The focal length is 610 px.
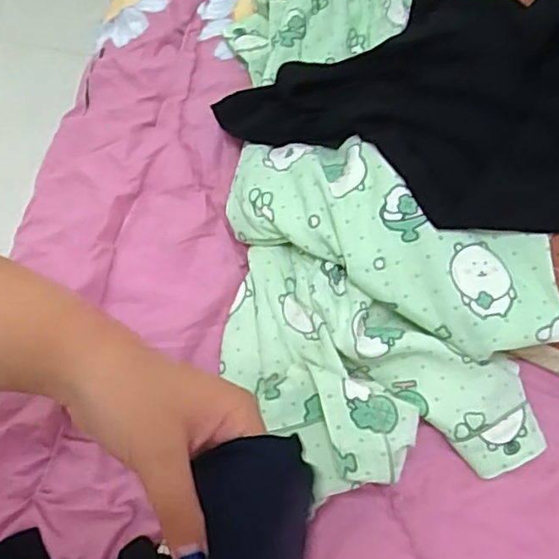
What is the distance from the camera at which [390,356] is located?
491mm

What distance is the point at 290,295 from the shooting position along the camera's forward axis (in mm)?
515

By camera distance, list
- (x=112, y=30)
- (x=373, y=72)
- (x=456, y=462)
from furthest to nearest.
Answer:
(x=112, y=30), (x=373, y=72), (x=456, y=462)

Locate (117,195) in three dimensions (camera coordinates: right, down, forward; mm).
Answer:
(-146, -76, 543)

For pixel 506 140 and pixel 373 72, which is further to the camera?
pixel 373 72

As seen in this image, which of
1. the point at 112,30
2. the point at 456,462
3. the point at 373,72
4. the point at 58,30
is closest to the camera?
the point at 456,462

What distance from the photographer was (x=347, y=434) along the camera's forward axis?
0.444 meters

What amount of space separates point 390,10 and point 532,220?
301 millimetres

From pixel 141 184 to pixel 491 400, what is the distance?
13.77 inches

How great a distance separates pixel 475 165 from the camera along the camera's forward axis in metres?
0.454

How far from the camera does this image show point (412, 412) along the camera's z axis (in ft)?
1.499

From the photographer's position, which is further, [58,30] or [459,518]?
[58,30]

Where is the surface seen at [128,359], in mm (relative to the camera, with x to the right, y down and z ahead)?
(-68, 36, 272)

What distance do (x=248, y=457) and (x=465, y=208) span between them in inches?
10.53

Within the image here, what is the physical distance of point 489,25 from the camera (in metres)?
0.512

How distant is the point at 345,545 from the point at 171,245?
28.0 cm

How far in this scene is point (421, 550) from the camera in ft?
1.544

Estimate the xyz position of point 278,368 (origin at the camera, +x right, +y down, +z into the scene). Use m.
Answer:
(-0.001, 0.070, 0.488)

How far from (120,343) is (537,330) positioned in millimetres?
317

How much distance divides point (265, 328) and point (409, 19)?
35.9 cm

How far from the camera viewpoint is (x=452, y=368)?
47.9cm

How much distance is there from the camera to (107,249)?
0.530 m

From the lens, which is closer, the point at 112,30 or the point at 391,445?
the point at 391,445
